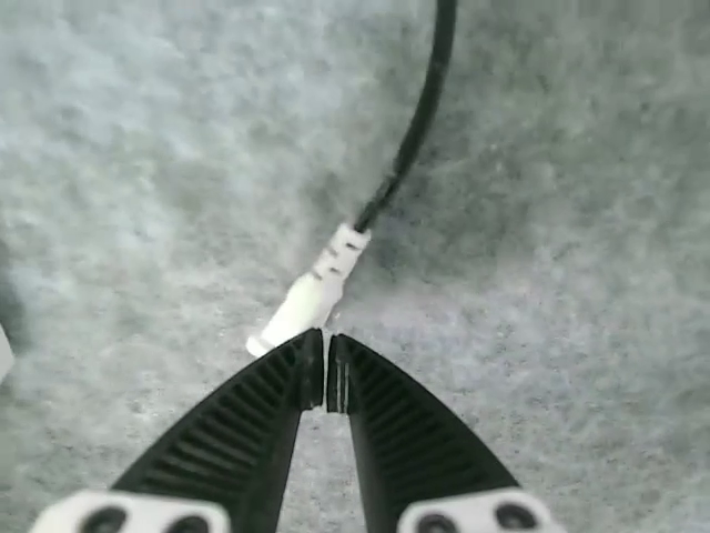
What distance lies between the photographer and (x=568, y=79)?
0.112 m

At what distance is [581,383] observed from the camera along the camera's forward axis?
0.152 meters

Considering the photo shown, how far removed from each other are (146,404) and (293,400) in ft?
0.289

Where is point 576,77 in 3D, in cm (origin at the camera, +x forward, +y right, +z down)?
(11.1, 5.0, -4.1)

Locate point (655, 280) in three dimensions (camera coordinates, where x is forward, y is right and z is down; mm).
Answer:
(135, 81, 5)

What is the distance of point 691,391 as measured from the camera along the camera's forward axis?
15.3 centimetres

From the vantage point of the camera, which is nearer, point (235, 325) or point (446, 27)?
point (446, 27)

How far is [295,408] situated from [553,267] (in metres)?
0.077

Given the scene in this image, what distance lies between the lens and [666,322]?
14.1cm

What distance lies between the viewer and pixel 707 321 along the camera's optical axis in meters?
0.140

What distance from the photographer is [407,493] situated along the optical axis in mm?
81

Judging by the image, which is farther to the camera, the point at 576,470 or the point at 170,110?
the point at 576,470

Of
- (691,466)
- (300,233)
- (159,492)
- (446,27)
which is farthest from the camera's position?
(691,466)

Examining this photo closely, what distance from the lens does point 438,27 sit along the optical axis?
0.108 metres

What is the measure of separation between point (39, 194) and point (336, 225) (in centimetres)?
8.0

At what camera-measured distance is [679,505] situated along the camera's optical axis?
185 millimetres

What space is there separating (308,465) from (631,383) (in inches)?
4.39

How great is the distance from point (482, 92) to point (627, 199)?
4.6 centimetres

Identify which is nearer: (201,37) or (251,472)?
(251,472)

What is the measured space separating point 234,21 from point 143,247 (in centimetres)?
6.6

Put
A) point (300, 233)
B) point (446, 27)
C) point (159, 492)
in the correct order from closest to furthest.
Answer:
point (159, 492) < point (446, 27) < point (300, 233)

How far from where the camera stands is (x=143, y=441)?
18.1 centimetres

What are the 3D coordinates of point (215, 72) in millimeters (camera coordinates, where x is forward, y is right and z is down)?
(118, -31, -44)
